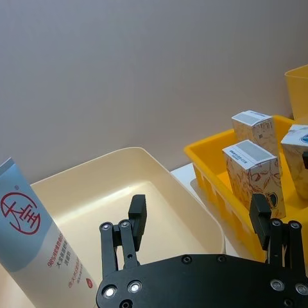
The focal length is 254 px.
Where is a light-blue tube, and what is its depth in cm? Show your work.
Pixel: (36, 250)
Opposite edges: (2, 265), (58, 228)
Size in pixels = √((58 - 2)² + (265 - 228)²) = 67 px
Actual size ≈ 5.3 cm
Distance = focal length · actual size / size in pixels = 254 · 5.3 / 67 = 20.1 cm
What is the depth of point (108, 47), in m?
0.408
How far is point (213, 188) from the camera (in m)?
0.340
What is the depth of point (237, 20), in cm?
47.4
